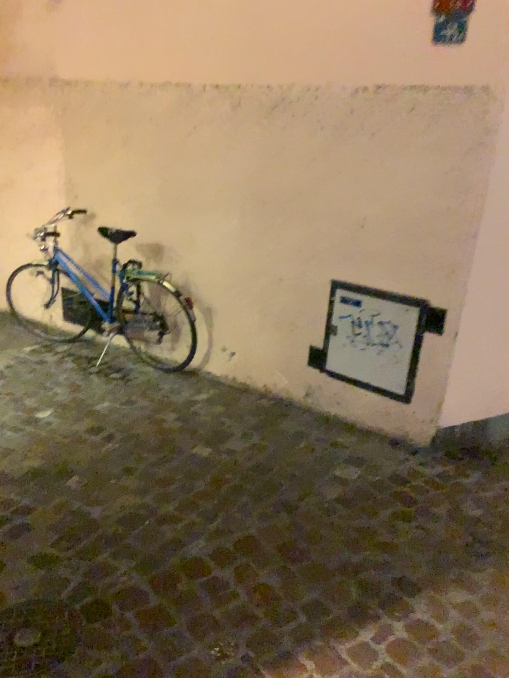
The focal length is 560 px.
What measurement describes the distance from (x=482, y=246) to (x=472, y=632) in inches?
60.3

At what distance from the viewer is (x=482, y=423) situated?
9.33 feet

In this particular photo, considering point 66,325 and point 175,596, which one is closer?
point 175,596

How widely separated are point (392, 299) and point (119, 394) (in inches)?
65.4

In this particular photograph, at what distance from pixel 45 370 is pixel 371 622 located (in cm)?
268

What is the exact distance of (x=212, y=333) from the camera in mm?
3656

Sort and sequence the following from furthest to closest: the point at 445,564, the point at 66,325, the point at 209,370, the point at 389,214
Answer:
the point at 66,325
the point at 209,370
the point at 389,214
the point at 445,564

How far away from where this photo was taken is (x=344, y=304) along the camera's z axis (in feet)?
9.75

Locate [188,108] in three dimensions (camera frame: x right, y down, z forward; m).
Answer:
(-0.39, -1.34, 3.39)

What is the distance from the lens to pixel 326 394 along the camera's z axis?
3.15 m

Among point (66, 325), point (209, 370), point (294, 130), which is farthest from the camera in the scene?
point (66, 325)

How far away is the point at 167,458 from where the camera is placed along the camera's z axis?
8.57 feet

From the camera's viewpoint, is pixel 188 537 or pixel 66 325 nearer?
pixel 188 537

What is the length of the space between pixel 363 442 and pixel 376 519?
66 cm

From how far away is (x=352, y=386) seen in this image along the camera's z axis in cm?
305

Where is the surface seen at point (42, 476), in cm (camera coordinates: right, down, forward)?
(-90, 62, 241)

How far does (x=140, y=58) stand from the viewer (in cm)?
355

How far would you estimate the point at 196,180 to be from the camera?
3469 millimetres

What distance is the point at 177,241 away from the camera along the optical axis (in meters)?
3.68

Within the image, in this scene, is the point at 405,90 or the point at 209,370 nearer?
the point at 405,90

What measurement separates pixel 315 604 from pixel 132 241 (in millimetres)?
2808

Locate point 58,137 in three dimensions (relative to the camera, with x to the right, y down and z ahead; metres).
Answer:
(-1.48, -1.47, 4.27)

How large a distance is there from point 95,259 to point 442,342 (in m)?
2.51
